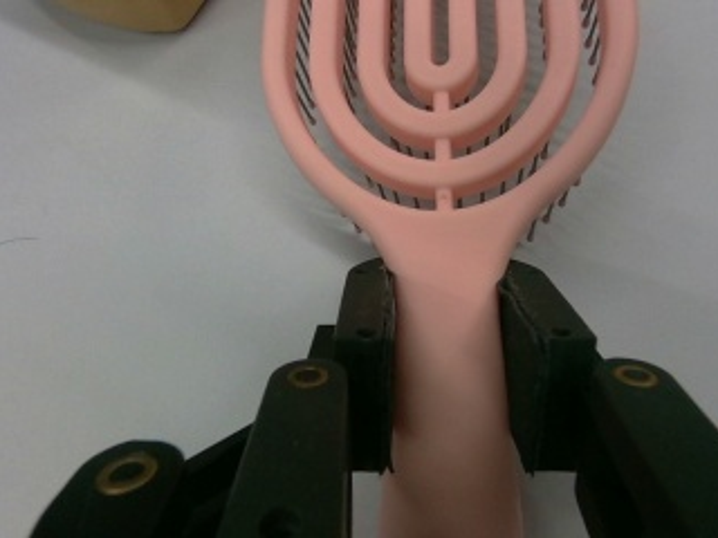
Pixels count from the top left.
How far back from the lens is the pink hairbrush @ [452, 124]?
Roughly 8.5 centimetres.

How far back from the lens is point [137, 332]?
Roughly 12.5 centimetres.

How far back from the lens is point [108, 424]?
Roughly 11.9 centimetres.

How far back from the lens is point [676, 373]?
Roughly 10.2 centimetres.

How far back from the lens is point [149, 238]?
Roughly 13.3 centimetres.

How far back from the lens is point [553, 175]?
Roughly 8.2 centimetres.

